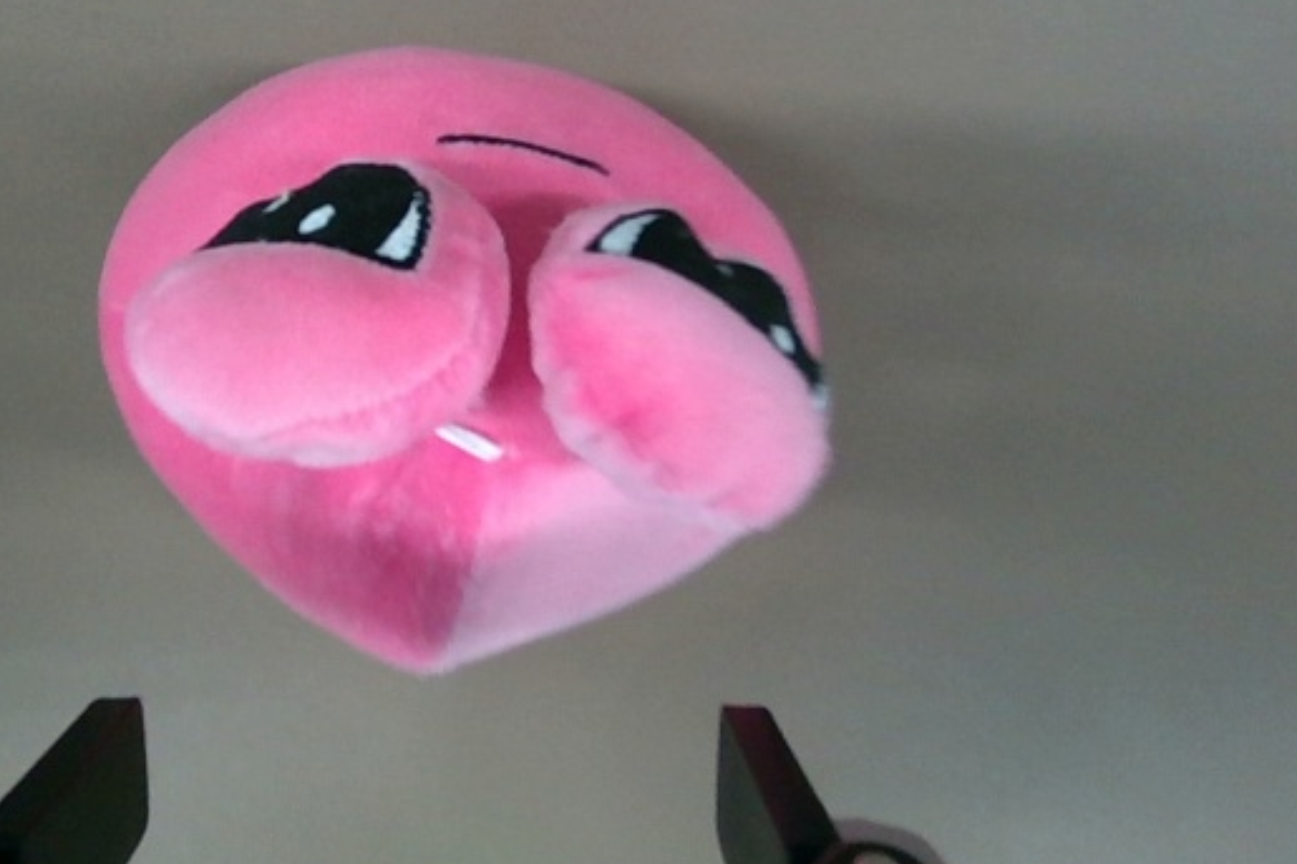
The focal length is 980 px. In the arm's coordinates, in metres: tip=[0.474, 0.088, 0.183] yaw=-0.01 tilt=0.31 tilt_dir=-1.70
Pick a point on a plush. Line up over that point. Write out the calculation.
Plush: pixel (459, 338)
Spot straight below the gripper: (459, 587)
Gap right in the picture ≈ 0.004 m
Gap up in the picture ≈ 0.066 m
Picture right, in the arm's axes = (cos(yaw), sin(yaw)) = (cos(-0.01), sin(-0.01)) = (1.000, -0.010)
Picture up, in the arm's axes = (-sin(yaw), cos(yaw)) = (0.010, 1.000)
Move = gap right × picture right + gap up × picture up = 0.004 × (1.000, -0.010) + 0.066 × (0.010, 1.000) = (0.005, 0.066) m
Goal = tip + move = (0.474, 0.088) + (0.005, 0.066) = (0.479, 0.154) m
Length of the move = √(0.005² + 0.066²) = 0.066 m
Lined up before moving (within 0.02 m)? 0.066 ≥ 0.02, so no
